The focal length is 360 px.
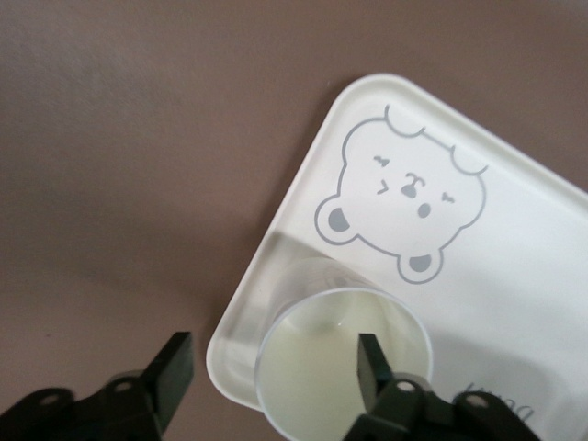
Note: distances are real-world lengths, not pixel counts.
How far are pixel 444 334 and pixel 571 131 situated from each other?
158 mm

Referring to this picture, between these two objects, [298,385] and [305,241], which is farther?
[305,241]

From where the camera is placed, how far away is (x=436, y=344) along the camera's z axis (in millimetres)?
248

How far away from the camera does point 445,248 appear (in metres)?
0.232

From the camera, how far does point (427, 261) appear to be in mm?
232

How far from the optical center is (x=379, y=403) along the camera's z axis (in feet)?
0.346

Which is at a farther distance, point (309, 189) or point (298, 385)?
point (309, 189)

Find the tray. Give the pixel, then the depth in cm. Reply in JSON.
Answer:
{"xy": [514, 256], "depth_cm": 23.9}

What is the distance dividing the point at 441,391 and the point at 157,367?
21.3cm

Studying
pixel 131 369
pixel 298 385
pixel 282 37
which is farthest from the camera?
pixel 131 369

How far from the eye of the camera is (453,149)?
21.9 cm

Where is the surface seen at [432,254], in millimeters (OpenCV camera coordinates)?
(88, 19, 232)

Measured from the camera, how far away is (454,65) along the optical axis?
0.704 ft

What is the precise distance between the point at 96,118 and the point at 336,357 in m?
0.192

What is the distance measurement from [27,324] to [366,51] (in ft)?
0.857

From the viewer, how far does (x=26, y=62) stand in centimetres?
18.9

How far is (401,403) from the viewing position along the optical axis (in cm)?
10.4

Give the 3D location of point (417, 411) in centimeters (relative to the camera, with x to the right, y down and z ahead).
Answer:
(3.5, 5.3, 10.1)
